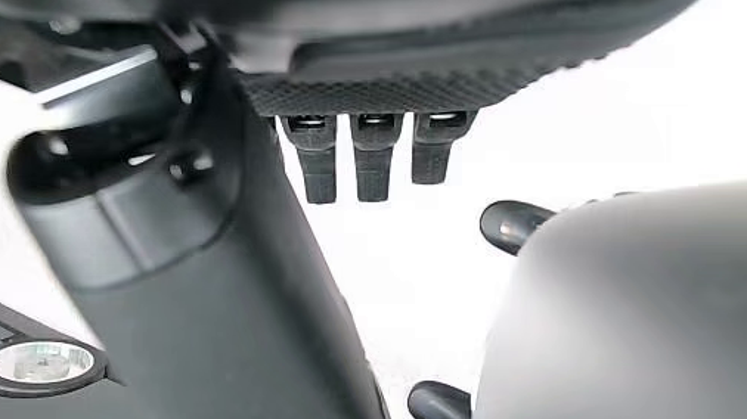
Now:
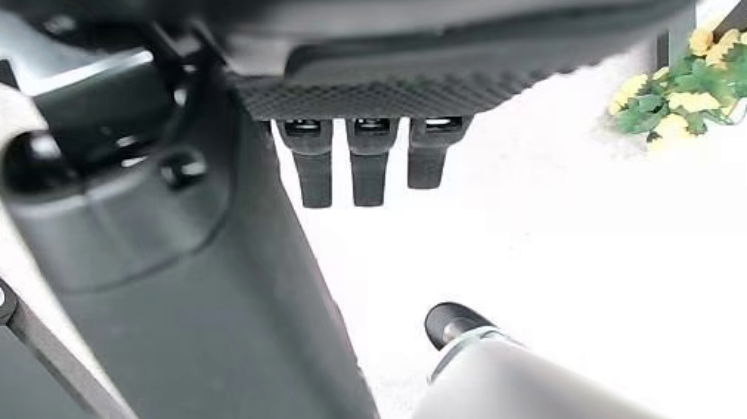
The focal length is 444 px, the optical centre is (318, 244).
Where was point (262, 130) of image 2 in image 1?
on the gripper
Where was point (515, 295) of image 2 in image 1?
[552, 167]
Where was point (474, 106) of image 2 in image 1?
on the gripper
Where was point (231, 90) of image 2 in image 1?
on the gripper
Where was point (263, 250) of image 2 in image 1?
moved
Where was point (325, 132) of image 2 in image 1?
on the gripper
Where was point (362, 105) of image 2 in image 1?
on the gripper
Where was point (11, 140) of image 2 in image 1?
on the gripper
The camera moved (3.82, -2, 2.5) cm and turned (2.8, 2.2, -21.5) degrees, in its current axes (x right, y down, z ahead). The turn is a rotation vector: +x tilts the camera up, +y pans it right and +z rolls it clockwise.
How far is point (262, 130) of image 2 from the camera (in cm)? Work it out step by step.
In image 1: it moves with the camera, so can't triangulate
Depth ≈ 7.0 cm
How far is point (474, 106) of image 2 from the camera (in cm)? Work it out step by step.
In image 1: it moves with the camera, so can't triangulate
Depth ≈ 8.1 cm
